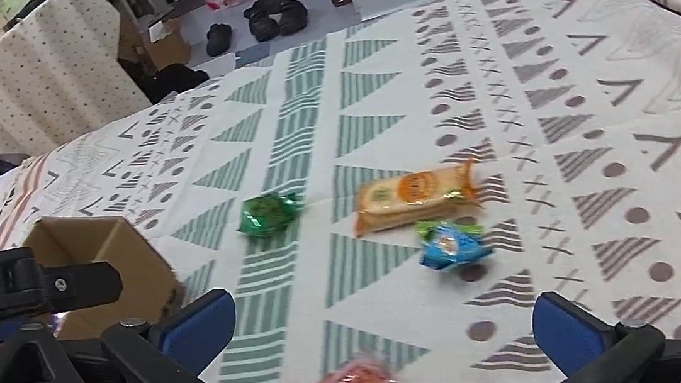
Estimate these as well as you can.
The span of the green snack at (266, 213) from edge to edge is 0.049 m.
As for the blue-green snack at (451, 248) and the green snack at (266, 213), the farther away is the green snack.
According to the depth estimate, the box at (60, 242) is 0.379 m from the camera.
